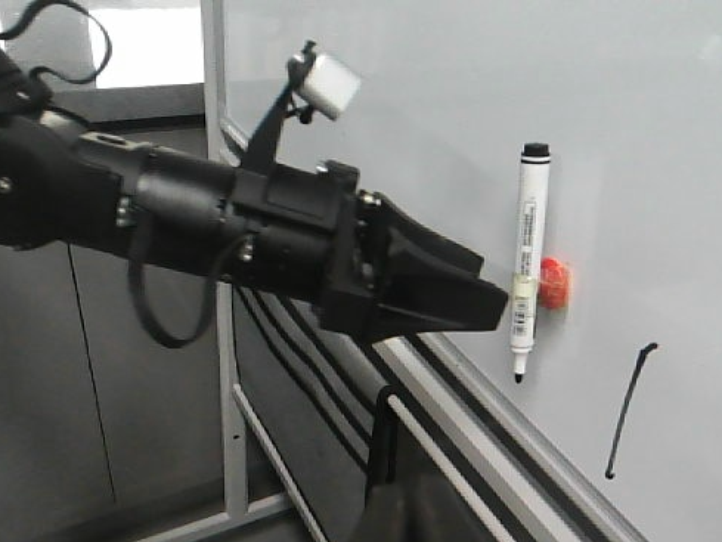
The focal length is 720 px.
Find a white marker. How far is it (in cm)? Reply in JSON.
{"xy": [535, 158], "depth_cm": 38.6}
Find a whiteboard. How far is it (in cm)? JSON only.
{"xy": [712, 126], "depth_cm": 30.3}
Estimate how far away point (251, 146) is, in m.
0.334
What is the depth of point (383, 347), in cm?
60.3
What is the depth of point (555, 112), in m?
0.379
